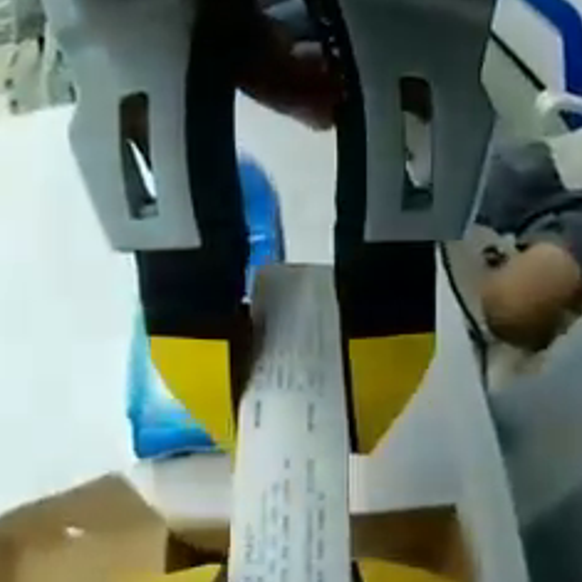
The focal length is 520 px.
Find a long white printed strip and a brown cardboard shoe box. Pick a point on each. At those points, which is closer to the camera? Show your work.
Long white printed strip: at (288, 563), depth ≈ 11.2 cm
Brown cardboard shoe box: at (48, 560), depth ≈ 29.0 cm
Depths: 11.2 < 29.0
Closer to the camera: long white printed strip
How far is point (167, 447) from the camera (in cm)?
34.1
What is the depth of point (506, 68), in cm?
231.9
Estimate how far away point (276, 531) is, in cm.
11.7
